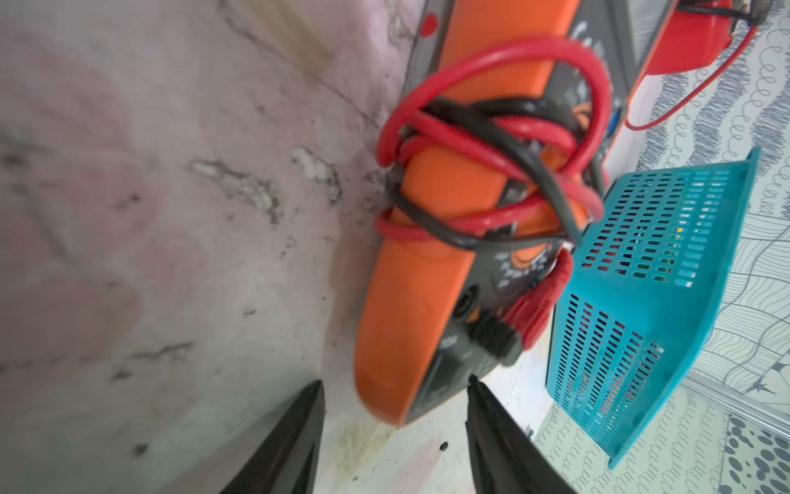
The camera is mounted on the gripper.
Query: sideways and vertical correction to aim the gripper at the orange multimeter seen at (427, 278)? Round it.
Result: 1 cm right, then 5 cm up
